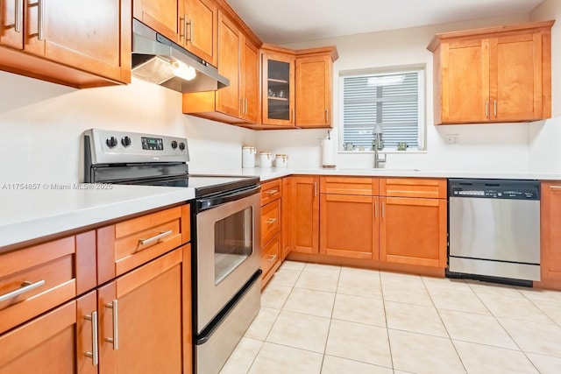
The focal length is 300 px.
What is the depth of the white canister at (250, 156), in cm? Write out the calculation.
Edge pixels: (248, 145), (248, 168)
Physical size ~ 24.6 cm
Size in pixels = 168 - 145 = 23 px
Depth = focal length * physical size / size in pixels = 300 * 24.6 / 23 = 320.9 cm
